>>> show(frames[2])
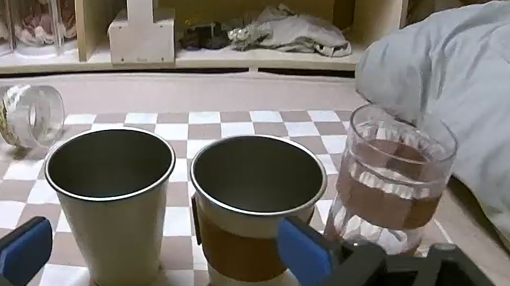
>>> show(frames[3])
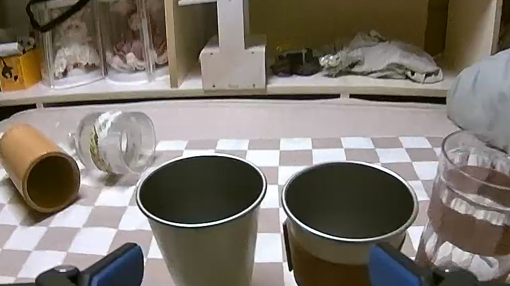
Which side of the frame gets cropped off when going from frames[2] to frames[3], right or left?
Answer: right
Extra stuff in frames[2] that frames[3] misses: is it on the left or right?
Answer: right
